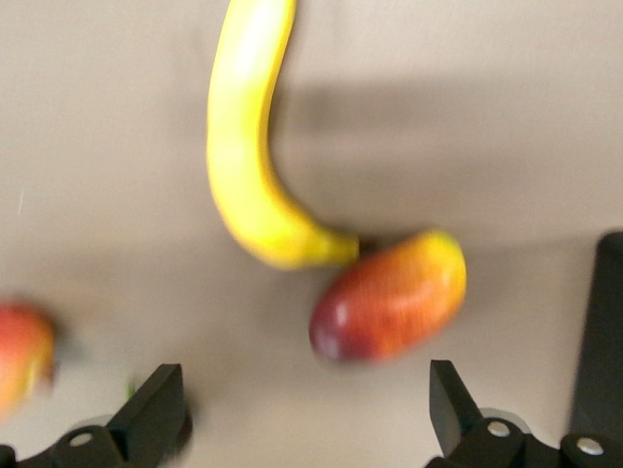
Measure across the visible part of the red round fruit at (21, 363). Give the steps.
Actual size ≈ 7.5 cm
Opposite edges: (21, 302), (21, 402)
Size in pixels = 402 - 302 = 100 px
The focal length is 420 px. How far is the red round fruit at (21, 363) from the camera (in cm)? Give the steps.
Depth = focal length × actual size / size in pixels = 420 × 7.5 / 100 = 31.5 cm
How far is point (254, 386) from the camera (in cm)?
35.6
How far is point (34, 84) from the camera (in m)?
0.268
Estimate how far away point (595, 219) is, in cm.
29.1
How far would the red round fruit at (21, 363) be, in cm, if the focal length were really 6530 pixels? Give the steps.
Depth = focal length × actual size / size in pixels = 6530 × 7.5 / 100 = 489.8 cm
